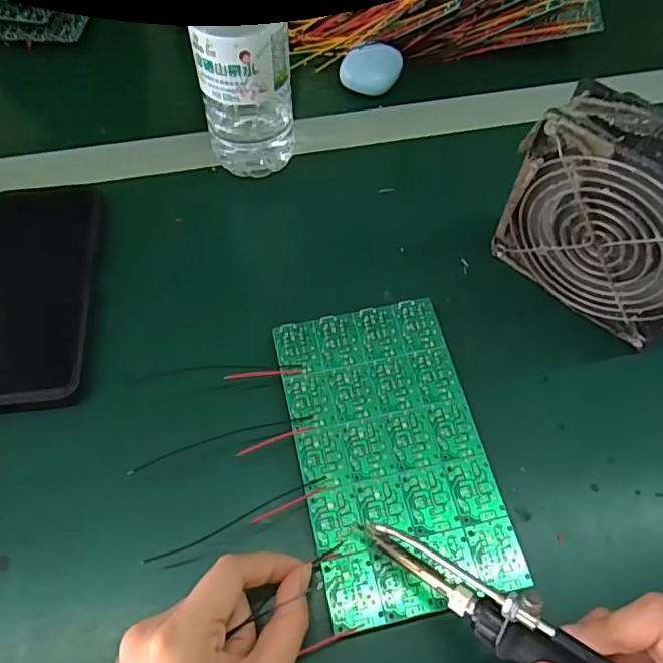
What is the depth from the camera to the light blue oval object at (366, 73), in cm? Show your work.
Edge pixels: (338, 70), (402, 70)
Physical span across the line of sight ≈ 5.4 cm
Span in pixels = 402 - 338 = 64 px
Focal length ≈ 580 px
Distance = focal length × physical span / span in pixels = 580 × 5.4 / 64 = 48.9 cm
